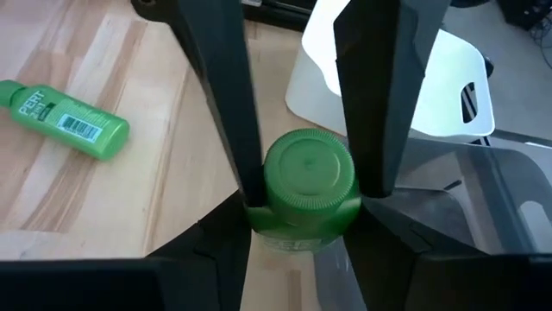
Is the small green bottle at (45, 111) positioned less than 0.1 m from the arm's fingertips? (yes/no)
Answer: No.
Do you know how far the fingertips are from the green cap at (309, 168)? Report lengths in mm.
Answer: 31 mm.
